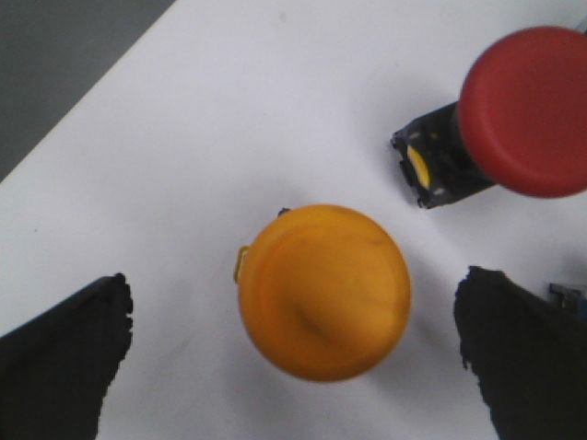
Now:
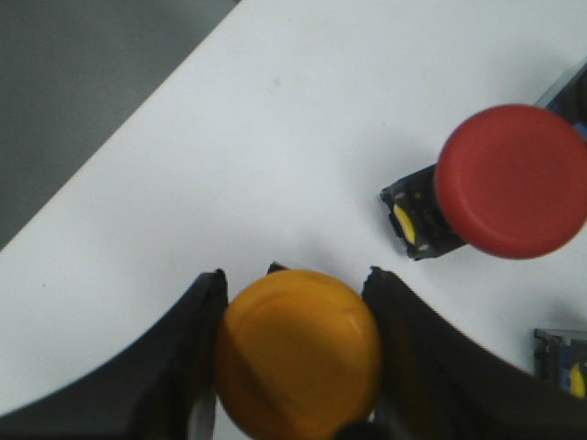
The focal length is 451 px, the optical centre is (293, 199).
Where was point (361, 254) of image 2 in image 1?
[369, 204]
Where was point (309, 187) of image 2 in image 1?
[314, 132]
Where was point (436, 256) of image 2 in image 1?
[451, 202]
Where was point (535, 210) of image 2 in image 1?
[569, 144]
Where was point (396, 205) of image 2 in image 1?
[410, 147]
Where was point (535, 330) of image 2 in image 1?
[550, 285]
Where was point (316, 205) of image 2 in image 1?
[322, 152]
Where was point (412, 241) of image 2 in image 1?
[426, 186]
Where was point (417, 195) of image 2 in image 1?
[434, 135]
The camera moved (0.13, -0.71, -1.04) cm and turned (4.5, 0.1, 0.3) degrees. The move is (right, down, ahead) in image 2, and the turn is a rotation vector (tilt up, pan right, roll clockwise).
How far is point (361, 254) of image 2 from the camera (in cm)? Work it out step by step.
In image 1: (369, 204)
Lens distortion: small
Without the rotation = (369, 204) rotated by (-4.5, -0.1, -0.3) degrees = (369, 239)
Parallax in y = 239 - 254 = -15 px
Pixels from centre = 239 - 199 = 40 px
Depth = (focal length * move down - pixels from centre * move ahead) / parallax = (451 * (-0.71) - 40 * (-1.04)) / (-15) = (-320.21 - (-41.6)) / (-15) = -278.61 / (-15) = 18.6 cm
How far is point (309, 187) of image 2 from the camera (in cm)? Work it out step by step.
In image 1: (314, 132)
Lens distortion: small
Without the rotation = (314, 132) rotated by (-4.5, -0.1, -0.3) degrees = (313, 168)
Parallax in y = 168 - 187 = -19 px
Pixels from centre = 168 - 199 = -31 px
Depth = (focal length * move down - pixels from centre * move ahead) / parallax = (451 * (-0.71) - (-31) * (-1.04)) / (-19) = (-320.21 - 32.24) / (-19) = -352.45 / (-19) = 18.6 cm
